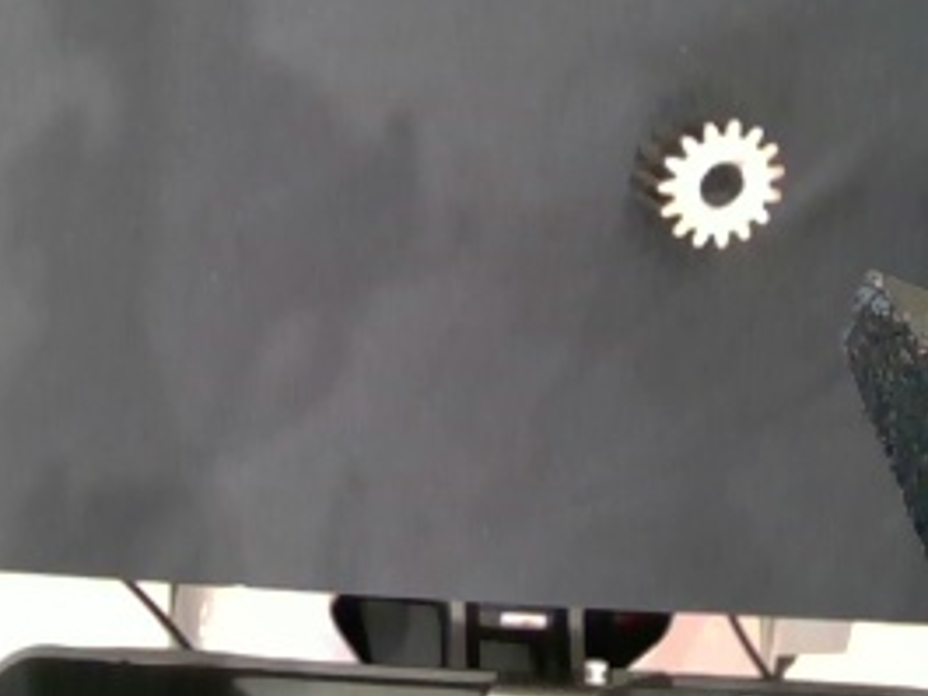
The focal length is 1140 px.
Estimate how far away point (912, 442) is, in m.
0.113
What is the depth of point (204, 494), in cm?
41.5
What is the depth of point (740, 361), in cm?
41.6
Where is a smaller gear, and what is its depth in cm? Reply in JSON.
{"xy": [712, 173], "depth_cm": 37.5}
